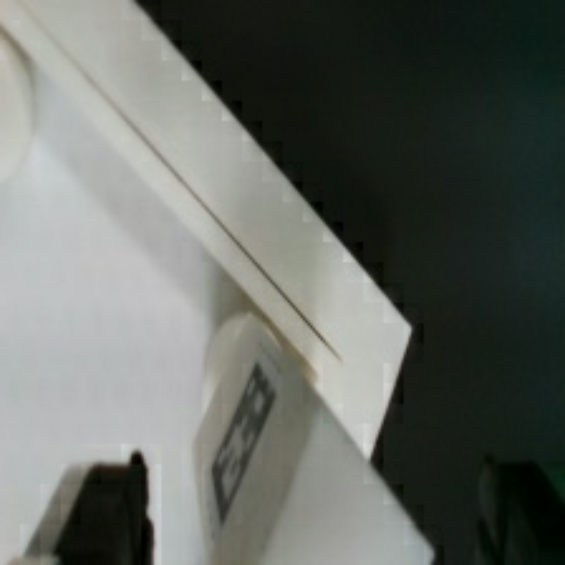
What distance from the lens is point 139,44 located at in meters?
0.133

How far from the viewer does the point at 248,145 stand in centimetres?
13.8

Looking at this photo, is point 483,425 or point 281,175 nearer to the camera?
point 281,175

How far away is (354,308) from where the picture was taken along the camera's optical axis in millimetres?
146

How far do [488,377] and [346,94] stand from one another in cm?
9.9

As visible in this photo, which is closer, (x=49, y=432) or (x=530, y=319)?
(x=49, y=432)

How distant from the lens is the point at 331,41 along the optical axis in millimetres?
171

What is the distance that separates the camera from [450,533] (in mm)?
186

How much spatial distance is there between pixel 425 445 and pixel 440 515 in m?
0.021

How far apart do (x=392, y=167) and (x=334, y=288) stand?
5.3 centimetres

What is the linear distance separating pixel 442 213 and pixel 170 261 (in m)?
0.120

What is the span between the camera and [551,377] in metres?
0.193

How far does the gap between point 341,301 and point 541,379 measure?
11.4 cm

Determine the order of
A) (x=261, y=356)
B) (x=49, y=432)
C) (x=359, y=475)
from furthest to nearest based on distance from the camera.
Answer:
1. (x=49, y=432)
2. (x=261, y=356)
3. (x=359, y=475)

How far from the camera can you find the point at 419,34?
0.581ft

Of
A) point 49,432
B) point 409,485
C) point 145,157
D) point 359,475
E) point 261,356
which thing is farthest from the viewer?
point 409,485

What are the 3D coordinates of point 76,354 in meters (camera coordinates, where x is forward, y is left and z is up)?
(0.156, 0.082, -0.017)

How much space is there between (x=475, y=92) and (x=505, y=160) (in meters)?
0.023

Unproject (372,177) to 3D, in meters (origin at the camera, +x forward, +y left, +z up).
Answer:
(0.175, -0.038, 0.025)

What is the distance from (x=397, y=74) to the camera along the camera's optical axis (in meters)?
0.176

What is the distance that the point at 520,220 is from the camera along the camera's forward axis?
18.7 cm

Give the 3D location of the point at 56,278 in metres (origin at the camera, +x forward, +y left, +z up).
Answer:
(0.154, 0.088, 0.000)

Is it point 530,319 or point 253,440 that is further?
point 530,319
